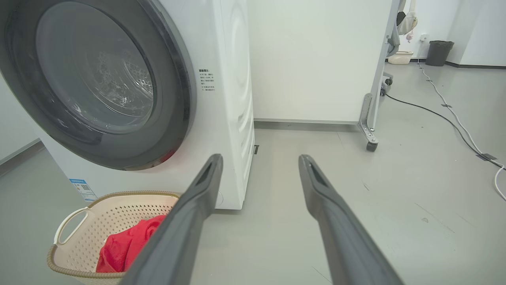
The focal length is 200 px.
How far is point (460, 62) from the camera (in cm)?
217.9
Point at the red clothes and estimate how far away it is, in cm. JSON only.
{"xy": [127, 245], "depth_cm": 42.9}
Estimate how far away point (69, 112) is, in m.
0.477
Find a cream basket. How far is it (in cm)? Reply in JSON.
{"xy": [98, 209], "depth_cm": 51.9}
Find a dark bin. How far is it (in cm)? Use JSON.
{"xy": [439, 51], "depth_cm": 223.1}
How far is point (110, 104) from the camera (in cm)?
49.0
